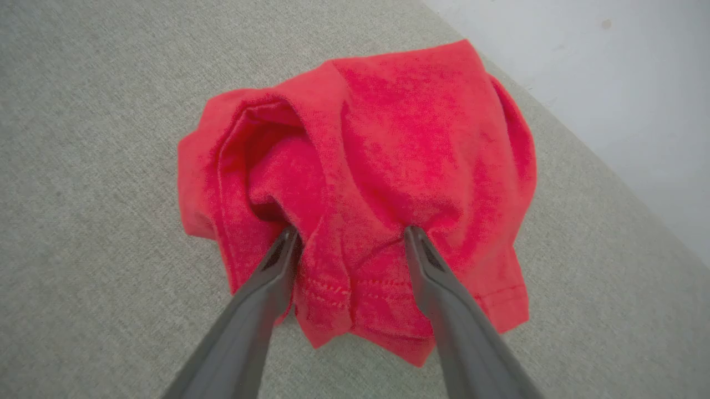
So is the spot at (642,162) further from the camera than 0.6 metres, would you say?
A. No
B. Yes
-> A
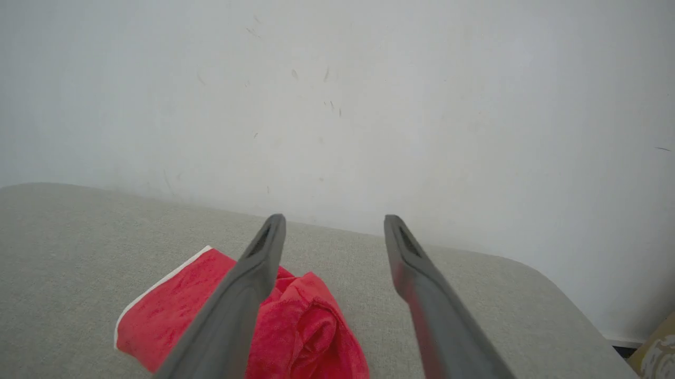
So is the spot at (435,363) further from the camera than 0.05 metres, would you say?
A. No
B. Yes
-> B
